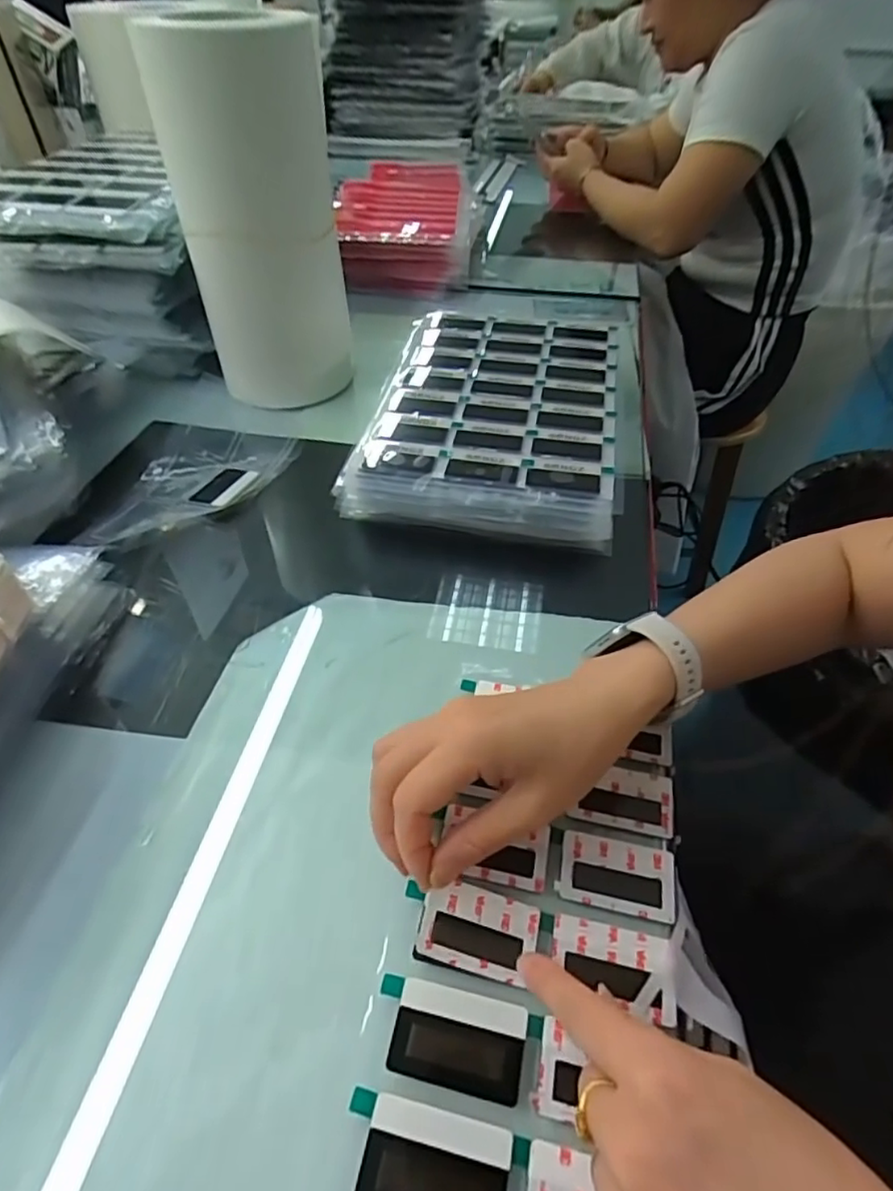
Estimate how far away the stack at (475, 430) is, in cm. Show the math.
Edges: (333, 485), (615, 484)
Actual size ≈ 25.5 cm
Size in pixels = √((615 − 333)² + (485 − 484)²) = 282 px
Focal length ≈ 620 px
Depth = focal length × actual size ÷ size in pixels = 620 × 25.5 ÷ 282 = 56.1 cm
